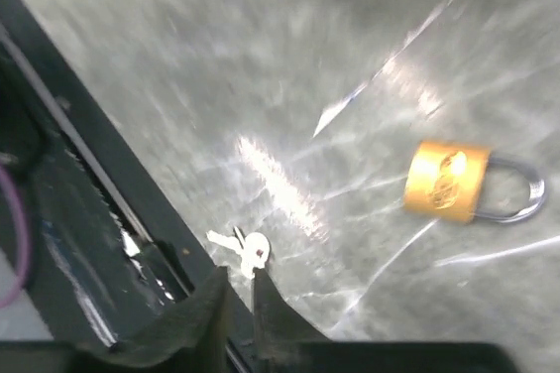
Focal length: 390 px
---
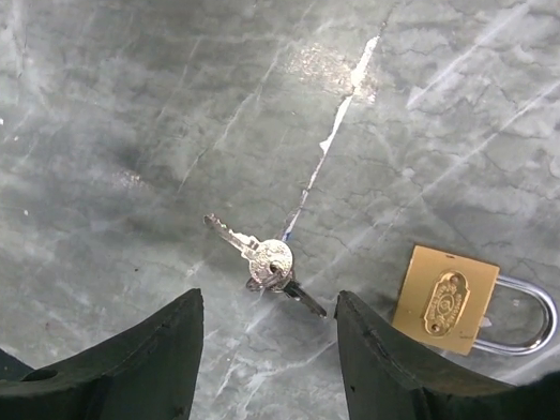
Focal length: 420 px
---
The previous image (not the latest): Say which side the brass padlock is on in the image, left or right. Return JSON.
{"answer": "right"}
